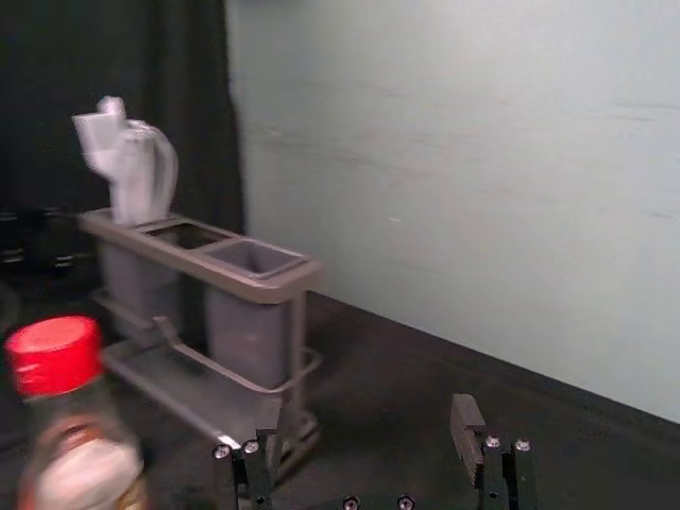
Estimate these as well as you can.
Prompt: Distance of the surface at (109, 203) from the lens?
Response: Around 922 mm.

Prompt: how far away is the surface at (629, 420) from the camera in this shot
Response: 391 mm or so.

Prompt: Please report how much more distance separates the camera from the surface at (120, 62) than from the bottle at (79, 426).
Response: 643 mm farther.

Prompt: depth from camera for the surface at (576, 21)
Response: About 588 mm from the camera.

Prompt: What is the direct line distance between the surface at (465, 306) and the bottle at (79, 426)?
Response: Approximately 717 mm.

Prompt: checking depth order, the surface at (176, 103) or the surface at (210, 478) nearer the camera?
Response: Should be the surface at (210, 478).

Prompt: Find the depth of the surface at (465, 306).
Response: Close to 805 mm.

